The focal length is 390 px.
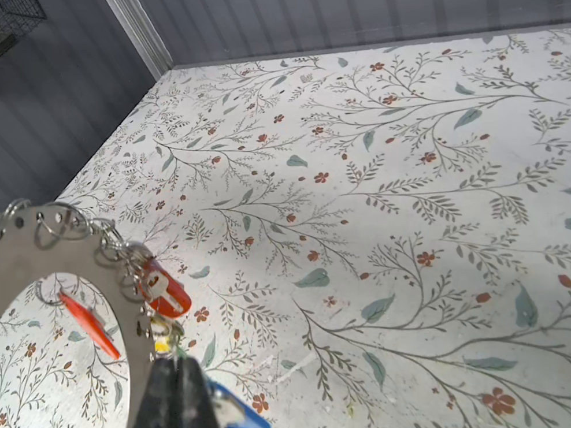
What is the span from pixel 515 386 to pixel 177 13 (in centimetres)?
77.1

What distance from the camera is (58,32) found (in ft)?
2.242

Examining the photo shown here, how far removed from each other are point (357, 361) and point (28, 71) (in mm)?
730

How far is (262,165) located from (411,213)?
0.637 feet

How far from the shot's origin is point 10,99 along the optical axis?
2.071ft

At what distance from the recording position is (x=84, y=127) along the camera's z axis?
2.537 ft

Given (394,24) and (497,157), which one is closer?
(497,157)

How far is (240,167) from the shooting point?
545 mm

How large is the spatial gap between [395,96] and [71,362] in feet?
1.631

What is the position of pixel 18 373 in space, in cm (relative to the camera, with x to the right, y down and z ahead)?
(-33.5, 19.3, 45.1)

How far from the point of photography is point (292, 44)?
713 millimetres

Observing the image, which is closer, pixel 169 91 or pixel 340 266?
pixel 340 266

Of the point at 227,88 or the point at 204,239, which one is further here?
the point at 227,88

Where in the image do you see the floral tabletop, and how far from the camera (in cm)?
[424, 239], 39.9 cm

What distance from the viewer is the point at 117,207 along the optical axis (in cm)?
59.4

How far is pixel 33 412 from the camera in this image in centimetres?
41.2

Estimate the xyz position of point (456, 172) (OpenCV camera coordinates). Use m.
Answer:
(0.155, -0.041, 0.430)

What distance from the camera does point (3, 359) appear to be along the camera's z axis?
0.473m
